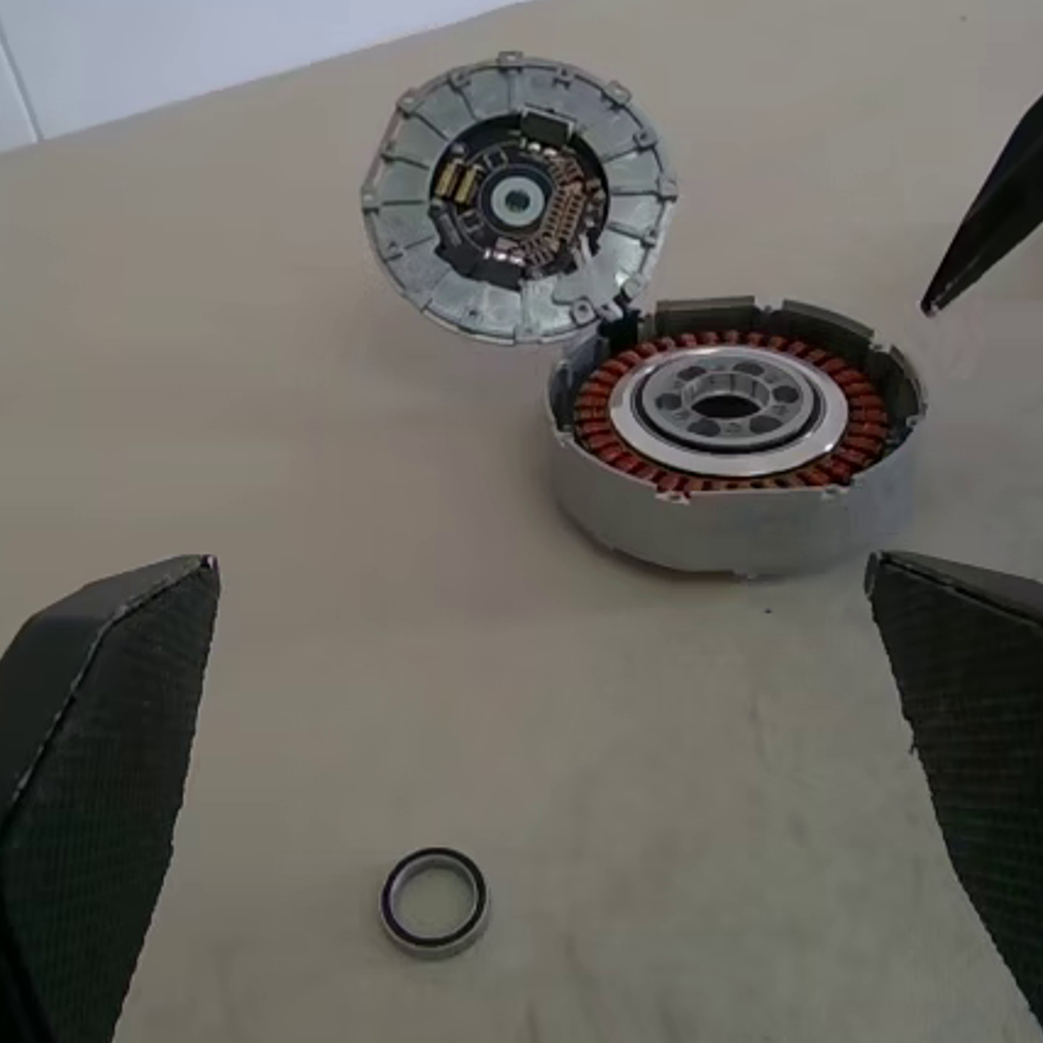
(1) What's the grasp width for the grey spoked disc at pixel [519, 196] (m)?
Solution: 0.085 m
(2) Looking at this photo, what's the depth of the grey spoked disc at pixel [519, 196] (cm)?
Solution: 27.6 cm
